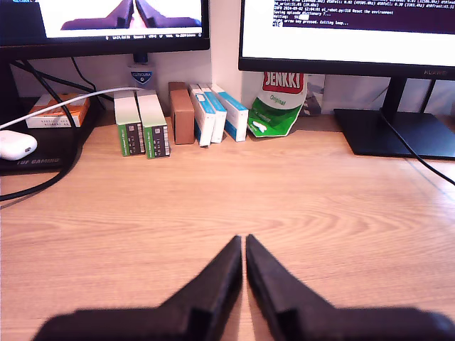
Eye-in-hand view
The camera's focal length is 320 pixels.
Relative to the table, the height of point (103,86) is 49 millimetres.
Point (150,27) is 154 millimetres above the table.
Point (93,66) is 82 millimetres above the table.
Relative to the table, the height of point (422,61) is 131 millimetres.
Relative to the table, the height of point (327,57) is 129 millimetres.
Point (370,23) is 174 millimetres above the table.
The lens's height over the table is 220 millimetres.
